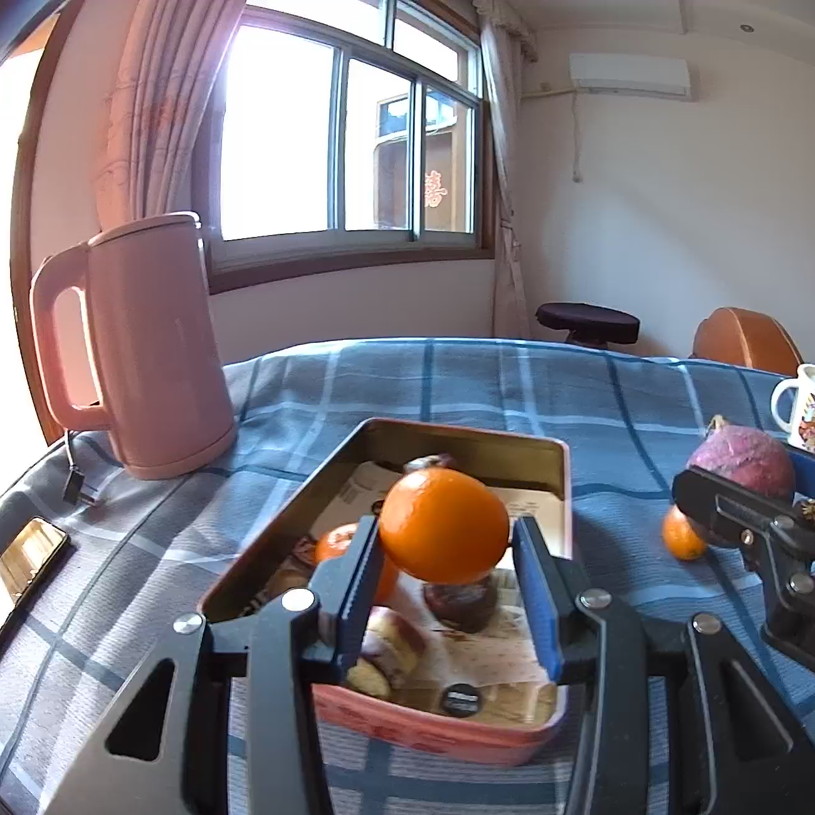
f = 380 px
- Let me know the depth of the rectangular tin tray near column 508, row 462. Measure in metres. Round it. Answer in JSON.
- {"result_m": 0.28}
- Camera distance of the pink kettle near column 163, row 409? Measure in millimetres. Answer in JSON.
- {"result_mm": 270}
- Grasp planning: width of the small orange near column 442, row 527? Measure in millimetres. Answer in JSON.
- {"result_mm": 38}
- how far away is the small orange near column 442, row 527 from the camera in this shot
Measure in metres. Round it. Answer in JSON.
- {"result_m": 0.10}
